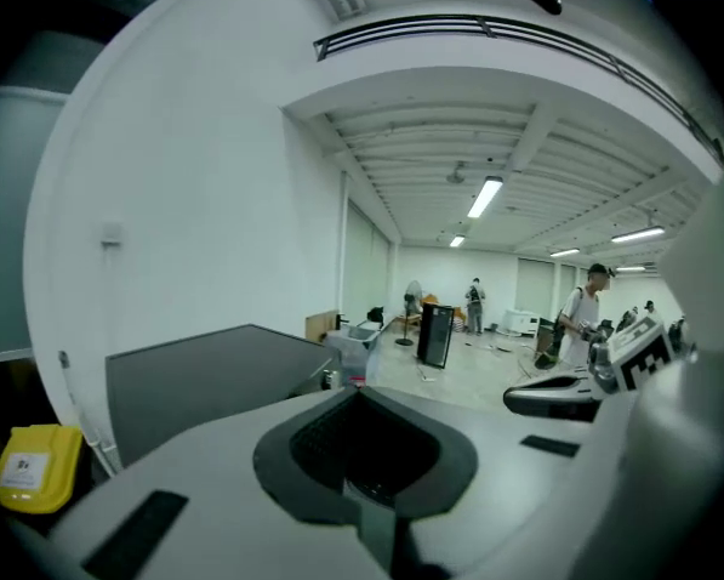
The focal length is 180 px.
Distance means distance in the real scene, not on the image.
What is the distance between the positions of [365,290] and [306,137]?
3.004m

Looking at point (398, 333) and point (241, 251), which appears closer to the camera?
point (241, 251)

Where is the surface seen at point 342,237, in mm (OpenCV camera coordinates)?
(-238, -655, 2222)

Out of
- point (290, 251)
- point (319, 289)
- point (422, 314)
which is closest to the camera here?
point (290, 251)

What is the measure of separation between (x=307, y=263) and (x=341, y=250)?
0.685 meters

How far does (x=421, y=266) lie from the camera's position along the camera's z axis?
6.240m

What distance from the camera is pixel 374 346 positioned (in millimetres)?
1867

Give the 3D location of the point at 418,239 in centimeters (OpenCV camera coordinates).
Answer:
(201.3, -178.2, 625.8)

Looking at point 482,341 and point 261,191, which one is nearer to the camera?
point 261,191

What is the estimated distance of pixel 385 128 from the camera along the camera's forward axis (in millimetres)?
1552

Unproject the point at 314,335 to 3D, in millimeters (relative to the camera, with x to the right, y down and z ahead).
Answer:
(-472, 456, 1774)

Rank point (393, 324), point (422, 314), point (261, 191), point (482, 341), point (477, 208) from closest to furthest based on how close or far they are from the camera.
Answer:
point (261, 191) → point (477, 208) → point (422, 314) → point (482, 341) → point (393, 324)

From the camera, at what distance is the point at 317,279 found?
180.7 centimetres

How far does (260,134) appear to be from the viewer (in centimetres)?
92.5

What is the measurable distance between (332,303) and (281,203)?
126.5 cm

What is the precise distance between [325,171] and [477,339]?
5.543 m

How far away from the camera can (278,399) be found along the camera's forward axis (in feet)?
0.997

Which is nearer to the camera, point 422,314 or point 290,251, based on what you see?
point 290,251

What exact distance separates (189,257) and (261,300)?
1.784 feet

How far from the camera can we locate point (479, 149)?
160.4cm

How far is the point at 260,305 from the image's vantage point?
44.98 inches

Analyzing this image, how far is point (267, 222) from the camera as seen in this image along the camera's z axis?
3.740 ft

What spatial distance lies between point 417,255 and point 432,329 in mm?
3827
